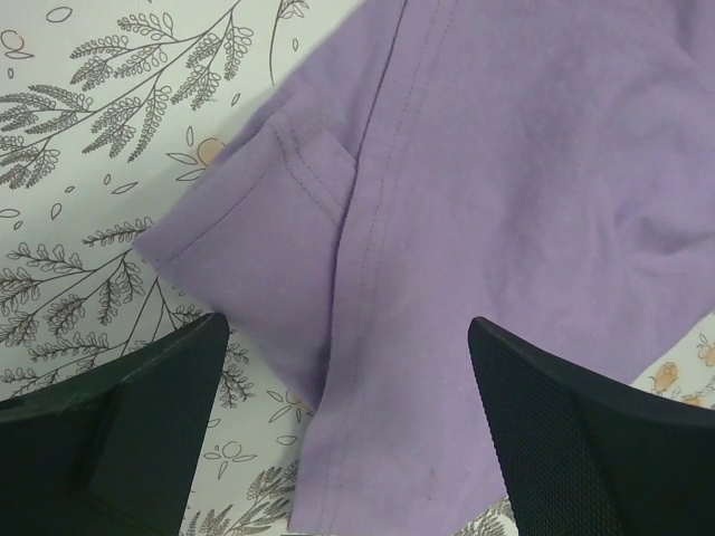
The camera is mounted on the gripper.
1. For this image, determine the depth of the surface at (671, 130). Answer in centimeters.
I'd estimate 21.9 cm.
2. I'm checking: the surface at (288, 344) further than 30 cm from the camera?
no
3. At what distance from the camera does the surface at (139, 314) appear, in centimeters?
16.6 cm, roughly.
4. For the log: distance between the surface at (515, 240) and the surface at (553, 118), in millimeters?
Straight line: 58 mm.
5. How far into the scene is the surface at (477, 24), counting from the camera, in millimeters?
178 mm from the camera.
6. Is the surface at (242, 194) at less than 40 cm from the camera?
yes
